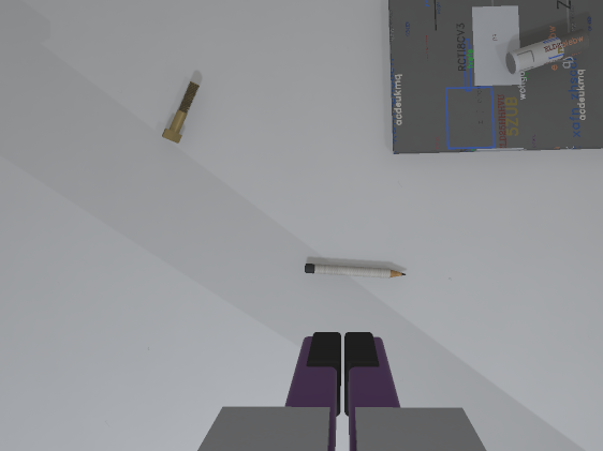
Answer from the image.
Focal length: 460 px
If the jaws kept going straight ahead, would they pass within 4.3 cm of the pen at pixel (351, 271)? Yes
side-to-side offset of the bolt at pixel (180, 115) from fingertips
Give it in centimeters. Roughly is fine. 15 cm left
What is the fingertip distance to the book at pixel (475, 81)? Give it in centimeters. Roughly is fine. 35 cm
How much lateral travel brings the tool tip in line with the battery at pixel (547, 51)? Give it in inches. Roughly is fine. 7 in right
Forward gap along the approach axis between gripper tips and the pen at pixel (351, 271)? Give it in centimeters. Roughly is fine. 28 cm
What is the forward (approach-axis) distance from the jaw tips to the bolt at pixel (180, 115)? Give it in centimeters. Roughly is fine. 29 cm
